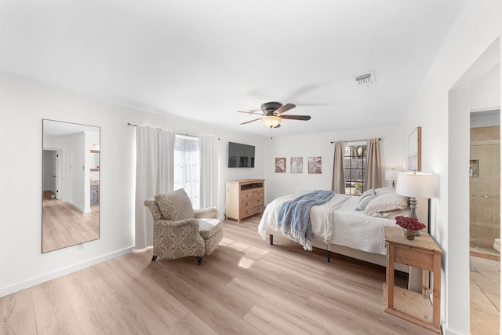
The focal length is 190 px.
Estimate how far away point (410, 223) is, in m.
1.845
